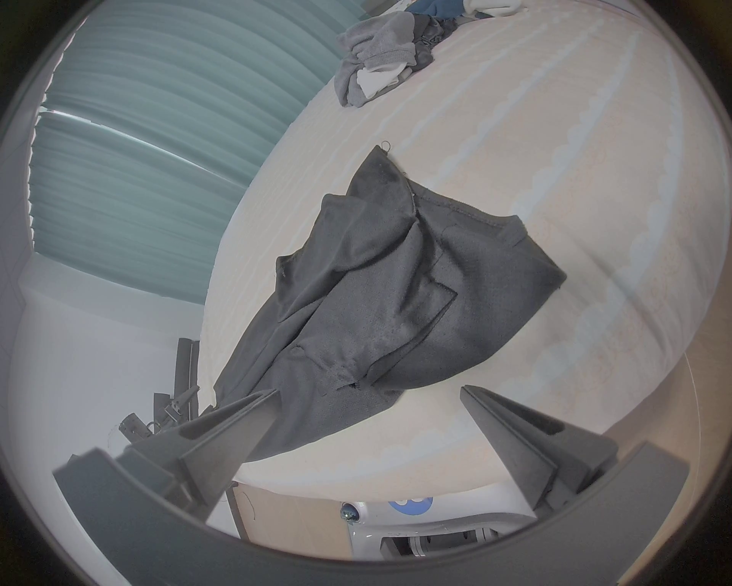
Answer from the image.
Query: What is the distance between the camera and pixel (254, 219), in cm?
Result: Around 56.2 cm.
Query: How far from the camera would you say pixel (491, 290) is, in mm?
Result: Pixel (491, 290) sits about 96 mm away.
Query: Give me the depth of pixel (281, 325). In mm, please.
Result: 212 mm from the camera.
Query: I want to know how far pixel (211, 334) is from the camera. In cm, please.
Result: The depth is 62.1 cm.
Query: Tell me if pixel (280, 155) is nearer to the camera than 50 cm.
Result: no
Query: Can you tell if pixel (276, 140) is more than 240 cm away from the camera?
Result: no
